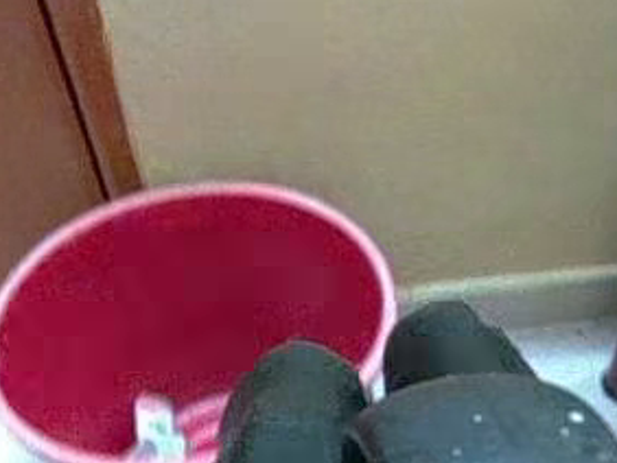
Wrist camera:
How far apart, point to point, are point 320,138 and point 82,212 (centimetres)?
21.8
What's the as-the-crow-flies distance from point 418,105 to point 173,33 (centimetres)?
20.2
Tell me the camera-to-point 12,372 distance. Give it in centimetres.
64.1
